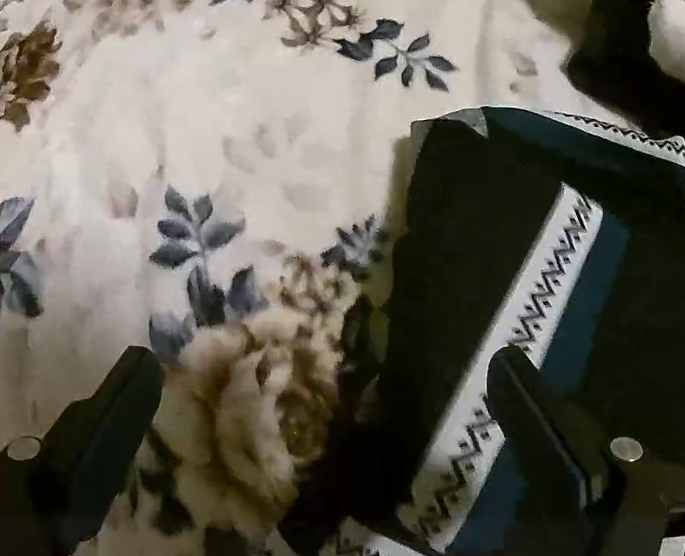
**Question:** What is the distance between the camera and the spot at pixel [655, 67] (cm)? Return JSON.
**Answer:** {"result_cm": 22.9}

**Question:** How far does the spot at pixel [648, 479] sit from the spot at pixel [651, 159] (cm)? Return JSON.
**Answer:** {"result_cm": 21.9}

**Question:** Compute the depth of the spot at pixel [648, 479] in camera coordinates. [cm] Return JSON.
**Answer:** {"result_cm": 6.4}

**Question:** For my depth test, please say which of the spot at pixel [419, 26] and the spot at pixel [658, 368] is the farther object. Return JSON.
**Answer:** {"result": "spot at pixel [419, 26]"}

**Question:** What's the camera's distance to the spot at pixel [9, 318] (cm)? Return JSON.
**Answer:** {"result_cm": 23.6}

